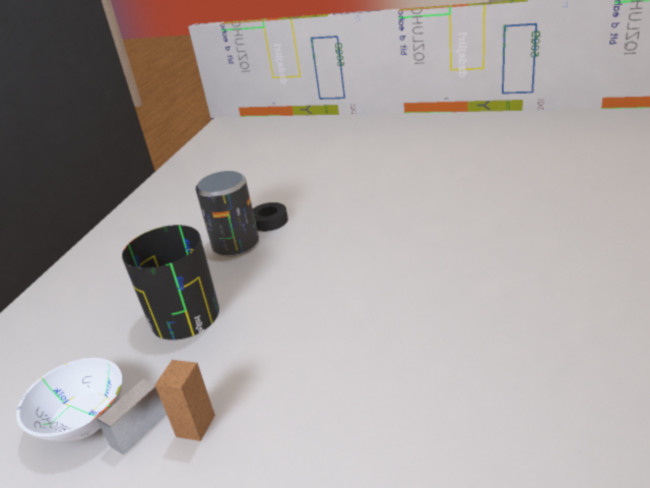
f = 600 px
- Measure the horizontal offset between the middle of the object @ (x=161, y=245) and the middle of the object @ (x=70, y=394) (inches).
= 7.2
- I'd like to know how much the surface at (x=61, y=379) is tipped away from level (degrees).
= 60
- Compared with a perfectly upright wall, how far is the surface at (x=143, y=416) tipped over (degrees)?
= 0
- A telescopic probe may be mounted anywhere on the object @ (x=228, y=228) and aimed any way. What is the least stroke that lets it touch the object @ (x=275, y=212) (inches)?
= 0.3
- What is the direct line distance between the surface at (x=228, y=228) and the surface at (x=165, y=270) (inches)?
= 7.3
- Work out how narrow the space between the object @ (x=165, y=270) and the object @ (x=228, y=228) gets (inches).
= 3.4
